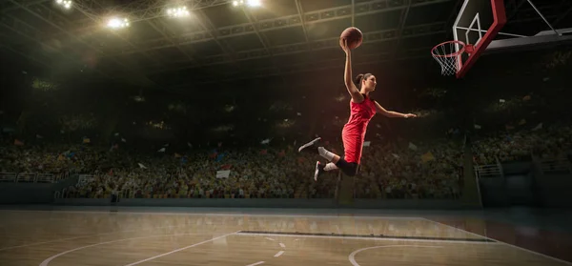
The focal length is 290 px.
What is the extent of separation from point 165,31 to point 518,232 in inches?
596

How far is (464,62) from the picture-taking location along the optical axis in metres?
6.26

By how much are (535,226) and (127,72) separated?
67.7 feet

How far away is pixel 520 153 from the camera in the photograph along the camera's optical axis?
12.7 m

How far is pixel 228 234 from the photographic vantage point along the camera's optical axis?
6.84 metres

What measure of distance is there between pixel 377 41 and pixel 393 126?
594cm

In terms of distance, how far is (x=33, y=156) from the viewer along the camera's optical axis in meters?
17.3

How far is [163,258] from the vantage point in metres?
4.34

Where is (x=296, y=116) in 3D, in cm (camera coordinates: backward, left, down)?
(-1989, -75, -111)

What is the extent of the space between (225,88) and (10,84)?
12.2 meters

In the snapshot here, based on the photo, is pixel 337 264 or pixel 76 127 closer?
pixel 337 264

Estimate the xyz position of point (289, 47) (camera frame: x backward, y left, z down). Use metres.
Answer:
(-15.45, -0.18, -4.55)

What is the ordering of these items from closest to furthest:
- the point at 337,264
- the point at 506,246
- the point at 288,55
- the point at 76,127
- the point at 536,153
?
the point at 337,264, the point at 506,246, the point at 536,153, the point at 288,55, the point at 76,127

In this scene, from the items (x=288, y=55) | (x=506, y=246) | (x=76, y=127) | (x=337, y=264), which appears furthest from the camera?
(x=76, y=127)

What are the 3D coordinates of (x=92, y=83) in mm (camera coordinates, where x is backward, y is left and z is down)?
(-19672, 13045, -3350)

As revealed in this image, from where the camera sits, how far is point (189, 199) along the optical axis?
50.0 ft

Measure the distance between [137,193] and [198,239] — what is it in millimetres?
12188

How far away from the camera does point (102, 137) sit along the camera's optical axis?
2030cm

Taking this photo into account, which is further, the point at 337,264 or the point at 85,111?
the point at 85,111

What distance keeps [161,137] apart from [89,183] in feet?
18.5

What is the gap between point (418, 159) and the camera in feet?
49.3

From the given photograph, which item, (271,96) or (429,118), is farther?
(271,96)

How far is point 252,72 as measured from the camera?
60.7ft
